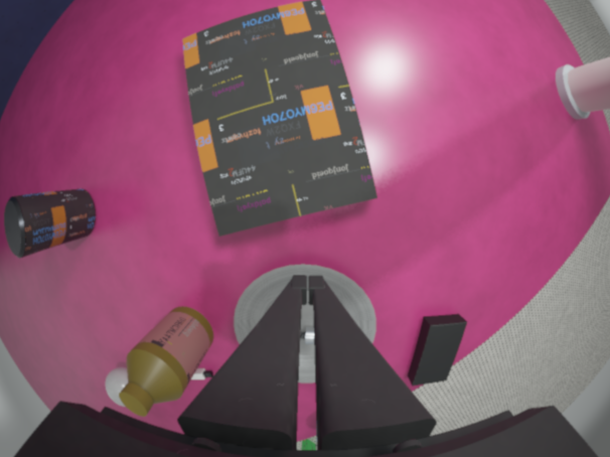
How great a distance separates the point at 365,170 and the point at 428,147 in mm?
80

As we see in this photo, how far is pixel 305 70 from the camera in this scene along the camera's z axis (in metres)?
0.200

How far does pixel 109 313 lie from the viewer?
27.7 cm

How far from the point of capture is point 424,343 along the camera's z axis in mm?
243

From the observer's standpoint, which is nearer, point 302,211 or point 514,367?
point 302,211

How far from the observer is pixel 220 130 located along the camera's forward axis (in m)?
0.212

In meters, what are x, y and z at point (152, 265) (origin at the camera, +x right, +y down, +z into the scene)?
(-0.182, 0.042, 0.259)

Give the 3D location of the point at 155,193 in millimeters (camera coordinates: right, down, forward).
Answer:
(-167, -39, 245)

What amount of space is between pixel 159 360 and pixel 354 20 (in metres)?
0.388

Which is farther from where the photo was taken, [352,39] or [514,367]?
[514,367]

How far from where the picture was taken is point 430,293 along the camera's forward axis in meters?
0.253

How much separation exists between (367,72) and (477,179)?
0.165m

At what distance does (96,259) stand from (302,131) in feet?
1.046

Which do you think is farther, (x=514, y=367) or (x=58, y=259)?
(x=514, y=367)

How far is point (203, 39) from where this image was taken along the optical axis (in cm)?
19.5

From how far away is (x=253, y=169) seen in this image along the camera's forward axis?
0.712 ft

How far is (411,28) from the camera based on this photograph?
0.202 metres
